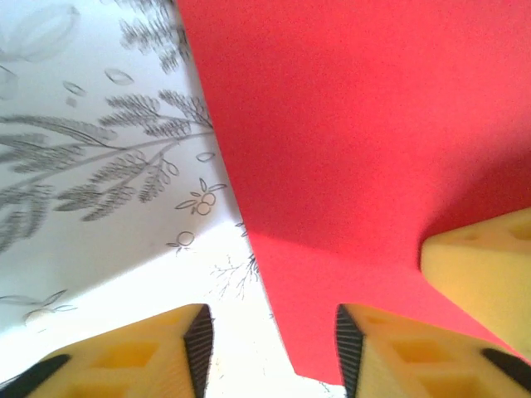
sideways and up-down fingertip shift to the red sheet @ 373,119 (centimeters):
2.9 to the right and 5.2 up
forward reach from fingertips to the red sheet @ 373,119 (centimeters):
2.6
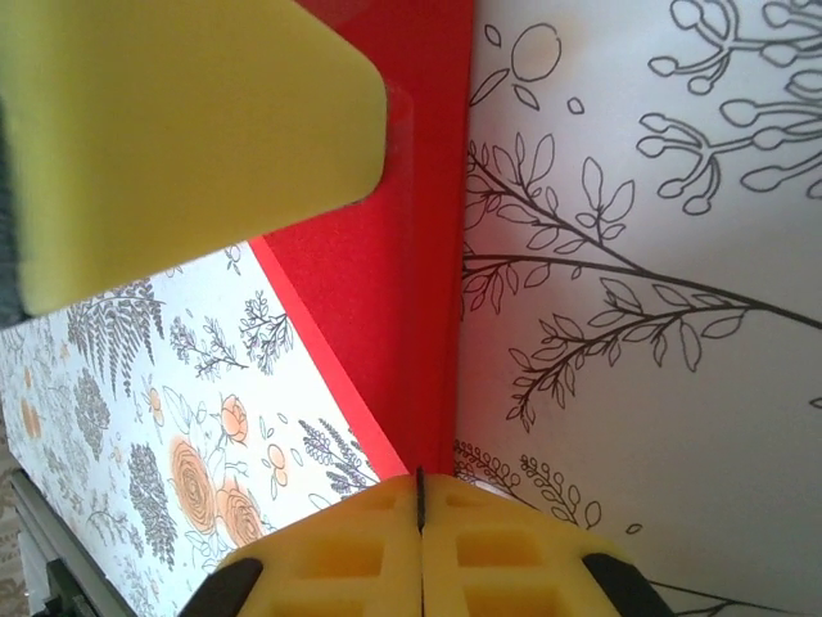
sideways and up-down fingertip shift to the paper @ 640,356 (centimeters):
3.3 to the right and 3.3 up
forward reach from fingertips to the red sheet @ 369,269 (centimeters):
2.2
